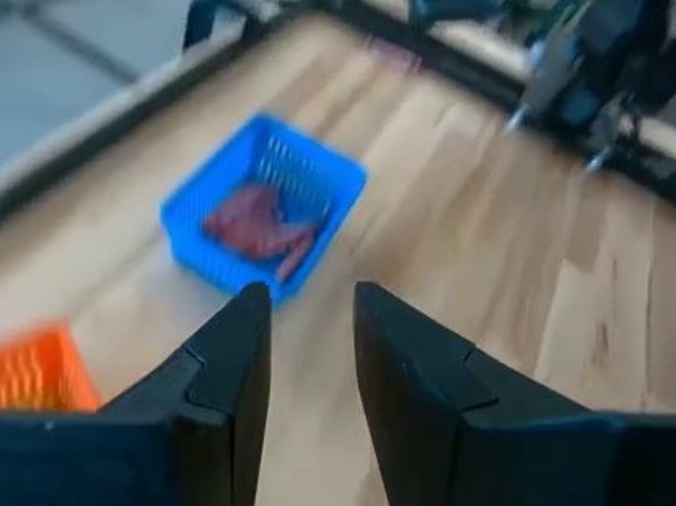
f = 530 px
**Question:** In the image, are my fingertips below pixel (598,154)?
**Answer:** yes

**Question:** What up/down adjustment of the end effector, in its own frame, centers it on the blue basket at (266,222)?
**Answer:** 10 cm down

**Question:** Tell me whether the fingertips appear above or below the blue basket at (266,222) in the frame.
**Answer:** below

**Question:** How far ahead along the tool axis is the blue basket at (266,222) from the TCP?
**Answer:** 33 cm

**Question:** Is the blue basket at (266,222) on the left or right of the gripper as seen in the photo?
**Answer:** left

